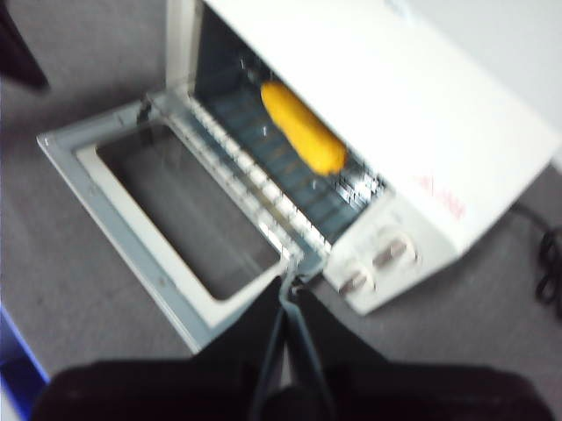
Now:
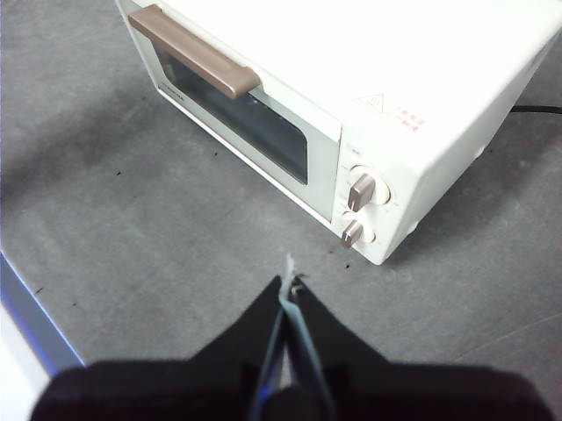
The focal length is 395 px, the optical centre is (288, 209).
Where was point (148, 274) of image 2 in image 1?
[130, 285]
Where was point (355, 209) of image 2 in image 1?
[379, 265]
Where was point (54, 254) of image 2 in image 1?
[22, 243]
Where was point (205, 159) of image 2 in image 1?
[204, 175]
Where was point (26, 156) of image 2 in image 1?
[2, 125]
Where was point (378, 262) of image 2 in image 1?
[364, 312]
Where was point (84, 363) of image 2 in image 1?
[46, 373]
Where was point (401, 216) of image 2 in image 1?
[413, 280]
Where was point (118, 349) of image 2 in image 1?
[88, 362]
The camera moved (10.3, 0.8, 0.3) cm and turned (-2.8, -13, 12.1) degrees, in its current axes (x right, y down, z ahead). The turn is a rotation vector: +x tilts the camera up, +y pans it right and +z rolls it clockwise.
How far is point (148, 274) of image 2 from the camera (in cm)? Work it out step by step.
Same point in image 1: (130, 285)
Lens distortion: small
With the camera's turn undone = (130, 285) rotated by (2.8, 13, -12.1) degrees = (243, 282)
Shift in x = 243 - 148 = 95 px
Pixels from centre = 243 - 288 = -45 px
Depth = (focal length * move right - pixels from centre * move ahead) / shift = (395 * 10.3 - (-45) * 0.3) / 95 = (4068.5 - (-13.5)) / 95 = 4082 / 95 = 43.0 cm
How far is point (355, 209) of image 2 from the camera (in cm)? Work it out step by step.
Same point in image 1: (379, 265)
Lens distortion: small
With the camera's turn undone = (379, 265) rotated by (2.8, 13, -12.1) degrees = (488, 218)
Shift in x = 488 - 355 = 133 px
Pixels from centre = 488 - 288 = 200 px
Depth = (focal length * move right - pixels from centre * move ahead) / shift = (395 * 10.3 - 200 * 0.3) / 133 = (4068.5 - 60) / 133 = 4008.5 / 133 = 30.1 cm
